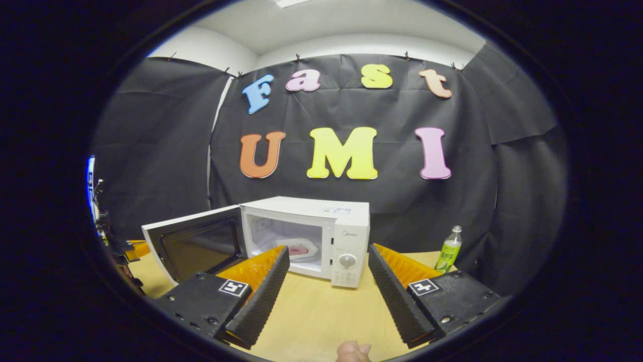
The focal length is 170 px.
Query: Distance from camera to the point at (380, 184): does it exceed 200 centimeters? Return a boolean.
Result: false
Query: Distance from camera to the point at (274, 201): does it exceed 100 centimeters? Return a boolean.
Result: false
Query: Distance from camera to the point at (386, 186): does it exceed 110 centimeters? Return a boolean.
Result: false
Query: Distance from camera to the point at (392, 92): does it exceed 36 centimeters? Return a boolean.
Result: true
